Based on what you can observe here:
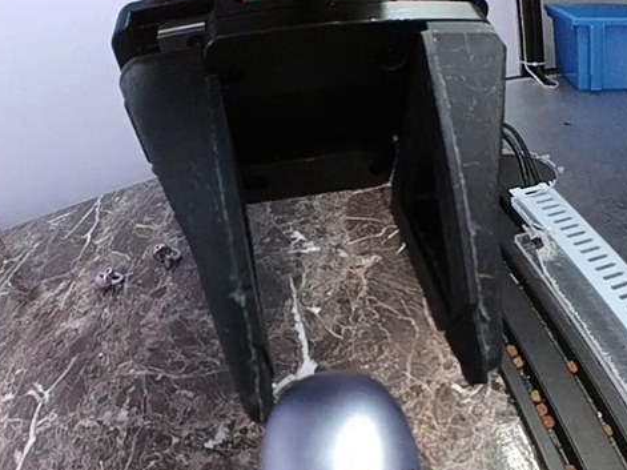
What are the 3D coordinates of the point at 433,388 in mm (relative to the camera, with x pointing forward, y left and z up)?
(245, -68, -87)

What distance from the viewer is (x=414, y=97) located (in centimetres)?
10.9

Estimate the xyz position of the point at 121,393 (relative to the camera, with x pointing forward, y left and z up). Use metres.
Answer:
(0.296, 0.139, -0.112)

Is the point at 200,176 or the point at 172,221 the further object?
the point at 172,221

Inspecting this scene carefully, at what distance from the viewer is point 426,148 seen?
110 millimetres

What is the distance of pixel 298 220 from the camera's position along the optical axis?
0.438m

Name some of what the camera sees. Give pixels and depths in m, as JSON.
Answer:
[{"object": "blue bin", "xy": [623, 45], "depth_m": 0.504}]

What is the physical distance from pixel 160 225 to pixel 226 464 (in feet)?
1.083

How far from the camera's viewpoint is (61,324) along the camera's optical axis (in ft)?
1.266

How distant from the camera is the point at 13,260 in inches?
21.37

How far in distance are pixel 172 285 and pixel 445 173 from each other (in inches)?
13.60

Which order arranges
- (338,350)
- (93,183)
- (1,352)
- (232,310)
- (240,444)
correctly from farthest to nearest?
(93,183) > (1,352) > (338,350) > (240,444) > (232,310)

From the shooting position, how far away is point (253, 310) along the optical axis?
0.082m

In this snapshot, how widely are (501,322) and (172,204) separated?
69 millimetres

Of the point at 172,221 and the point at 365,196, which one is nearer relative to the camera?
the point at 365,196

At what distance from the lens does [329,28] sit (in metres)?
0.098

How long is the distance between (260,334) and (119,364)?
0.953 feet

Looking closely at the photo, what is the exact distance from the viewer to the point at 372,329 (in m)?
0.296
